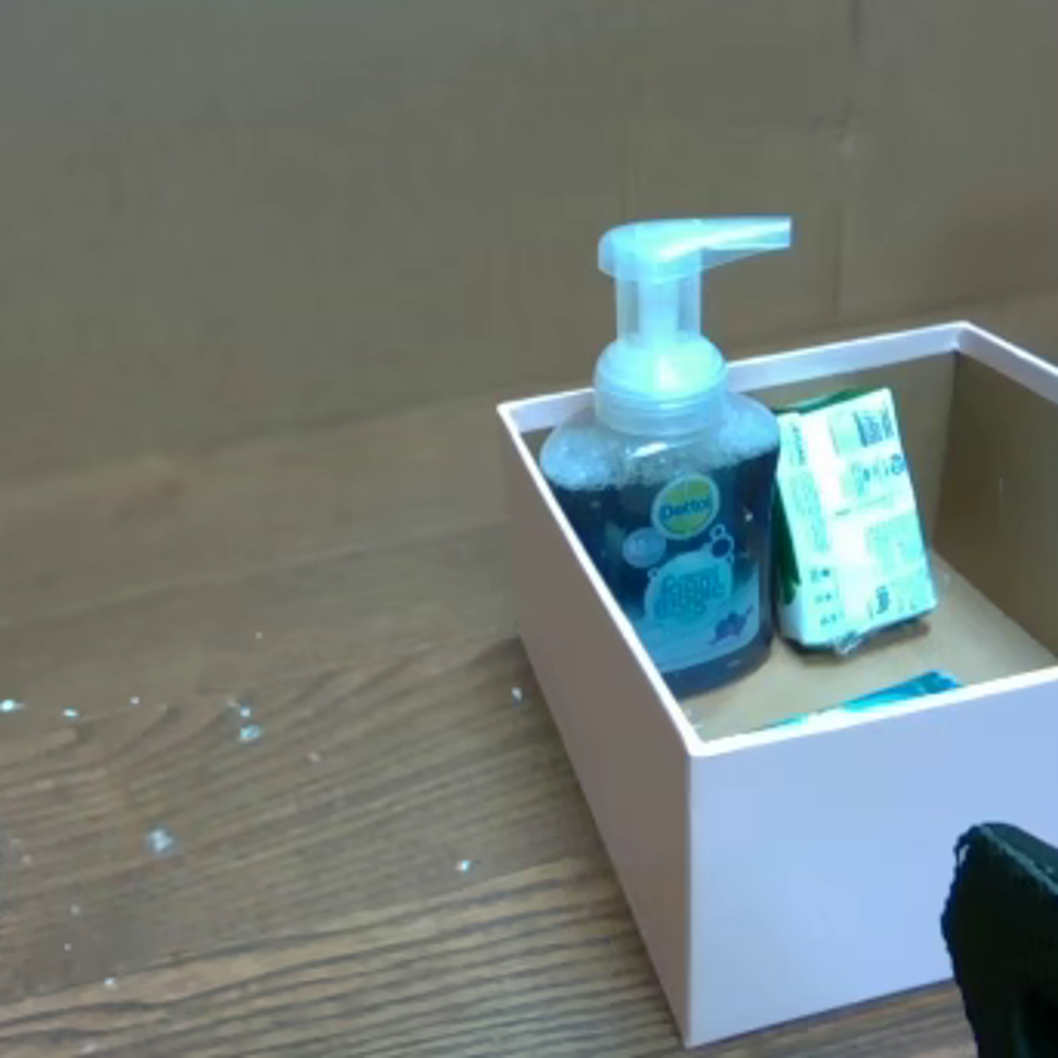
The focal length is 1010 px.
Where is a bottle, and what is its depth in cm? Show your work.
Pixel: (658, 461)
Opposite edges: (544, 447), (775, 458)
Apparent span = sqrt((775 - 544)**2 + (458 - 447)**2) = 231 px
Real span ~ 7.5 cm
Distance = focal length * real span / apparent span = 1010 * 7.5 / 231 = 32.8 cm
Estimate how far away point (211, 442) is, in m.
0.614
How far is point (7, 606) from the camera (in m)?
0.474
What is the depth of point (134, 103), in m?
0.519
